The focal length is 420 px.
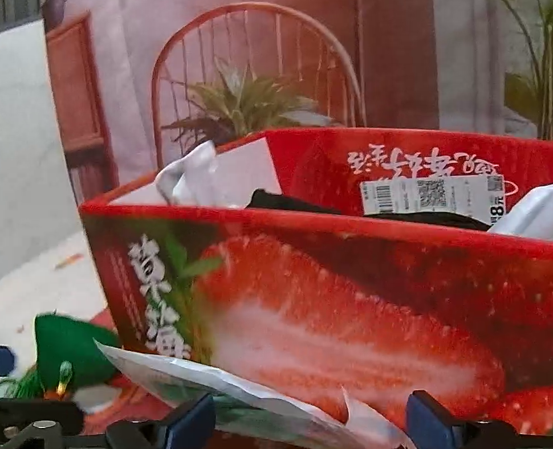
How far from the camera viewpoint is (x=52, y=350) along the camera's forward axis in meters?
0.266

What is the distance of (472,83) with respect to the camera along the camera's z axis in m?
0.531

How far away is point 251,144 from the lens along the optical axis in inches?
16.35

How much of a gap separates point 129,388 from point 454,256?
0.799 ft

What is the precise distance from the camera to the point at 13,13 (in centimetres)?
107.4

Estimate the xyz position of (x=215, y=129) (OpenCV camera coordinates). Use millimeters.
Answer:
(-111, -174, 757)

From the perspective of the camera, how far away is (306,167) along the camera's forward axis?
0.421 meters

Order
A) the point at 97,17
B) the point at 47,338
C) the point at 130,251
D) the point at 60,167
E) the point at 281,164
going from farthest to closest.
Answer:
the point at 60,167 → the point at 97,17 → the point at 281,164 → the point at 47,338 → the point at 130,251

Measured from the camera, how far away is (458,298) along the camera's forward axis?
0.146 meters

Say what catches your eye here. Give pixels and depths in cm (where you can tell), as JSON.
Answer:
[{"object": "red strawberry-print box", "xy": [389, 298], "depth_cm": 16.2}, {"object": "green pouch", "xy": [58, 345], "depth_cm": 26.7}, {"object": "flat white-and-green packet", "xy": [263, 401]}]

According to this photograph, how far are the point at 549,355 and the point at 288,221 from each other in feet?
0.383

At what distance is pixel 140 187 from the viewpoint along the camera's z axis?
0.981 feet

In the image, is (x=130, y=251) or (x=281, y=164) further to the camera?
(x=281, y=164)

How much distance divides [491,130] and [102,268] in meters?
0.524

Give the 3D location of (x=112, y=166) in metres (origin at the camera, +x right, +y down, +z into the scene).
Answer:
(-0.370, -0.141, 0.913)

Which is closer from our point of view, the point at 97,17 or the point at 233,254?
the point at 233,254

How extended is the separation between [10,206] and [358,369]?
4.002 ft

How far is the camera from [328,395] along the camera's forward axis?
0.200 m
